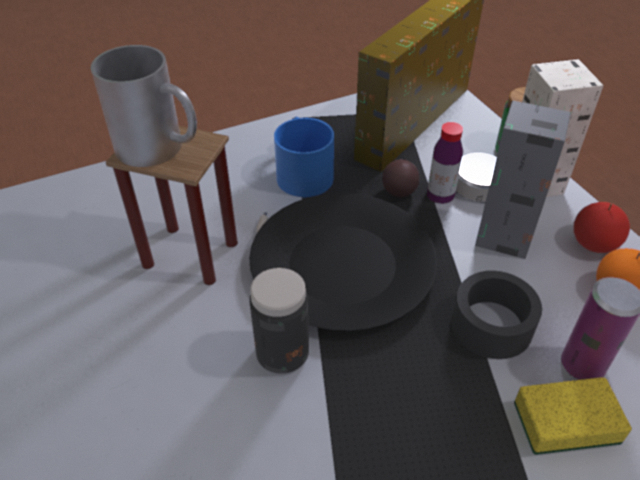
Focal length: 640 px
Q1. What is the depth value of the plate near (349, 258)? I need it in millimetres. Tell me briefly.
A1. Around 886 mm.

Q2. What is the depth value of pixel (446, 83)? I need it in millimetres. Tell me briefly.
A2. Maybe 1089 mm.

Q3. please estimate depth for the box near (413, 77)
I need it in millimetres. Tell me briefly.
A3. Close to 968 mm.

Q4. Tell me the distance between the plate near (349, 258) and the can near (601, 328). I need it in millimetres. Tell me briefly.
A4. Approximately 338 mm.

